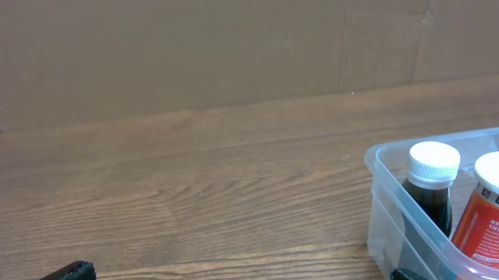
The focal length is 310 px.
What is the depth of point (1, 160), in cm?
50.3
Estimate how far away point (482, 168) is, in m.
0.146
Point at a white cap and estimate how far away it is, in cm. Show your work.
Position in the image: (434, 161)
Opposite edges: (432, 189), (435, 142)
Span in the image = sqrt((435 - 432)^2 + (189 - 142)^2) = 47 px
True span: about 3.2 cm
Distance from the camera = focal length * true span / span in the image = 310 * 3.2 / 47 = 21.1 cm
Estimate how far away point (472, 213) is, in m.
0.156
